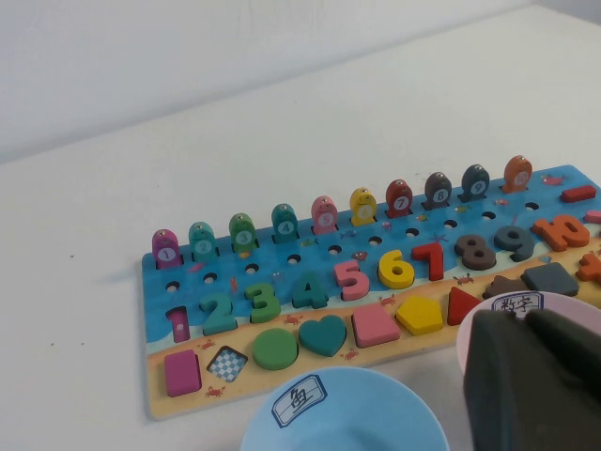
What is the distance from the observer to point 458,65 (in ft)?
2.75

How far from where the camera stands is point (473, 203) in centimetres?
57.1

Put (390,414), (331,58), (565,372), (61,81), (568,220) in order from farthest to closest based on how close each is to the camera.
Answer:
1. (331,58)
2. (61,81)
3. (568,220)
4. (390,414)
5. (565,372)

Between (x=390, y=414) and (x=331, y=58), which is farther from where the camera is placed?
(x=331, y=58)

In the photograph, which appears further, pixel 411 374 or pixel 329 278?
pixel 329 278

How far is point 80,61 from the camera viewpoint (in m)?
0.68

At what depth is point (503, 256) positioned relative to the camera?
0.50 m

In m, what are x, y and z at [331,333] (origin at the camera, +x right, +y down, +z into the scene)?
(0.023, 0.077, 0.436)

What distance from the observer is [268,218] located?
0.58 m

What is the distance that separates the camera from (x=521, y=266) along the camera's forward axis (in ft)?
1.61

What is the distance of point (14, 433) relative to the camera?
0.40 meters

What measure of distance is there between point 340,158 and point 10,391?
15.84 inches

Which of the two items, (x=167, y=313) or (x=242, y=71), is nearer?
(x=167, y=313)

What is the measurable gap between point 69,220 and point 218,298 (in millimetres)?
221

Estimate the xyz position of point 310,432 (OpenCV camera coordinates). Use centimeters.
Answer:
(0.5, 13.2, 37.7)

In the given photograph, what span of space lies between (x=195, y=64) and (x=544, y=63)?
1.612 feet

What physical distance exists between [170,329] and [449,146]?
0.39 m

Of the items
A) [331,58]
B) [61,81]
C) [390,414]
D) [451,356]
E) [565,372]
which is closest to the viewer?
[565,372]

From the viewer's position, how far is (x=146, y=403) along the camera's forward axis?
1.351ft

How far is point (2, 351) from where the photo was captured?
45.9cm

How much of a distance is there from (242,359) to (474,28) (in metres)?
0.75

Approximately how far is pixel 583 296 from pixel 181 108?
0.55 meters

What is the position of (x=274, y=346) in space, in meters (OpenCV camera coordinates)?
(-0.021, 0.086, 0.429)
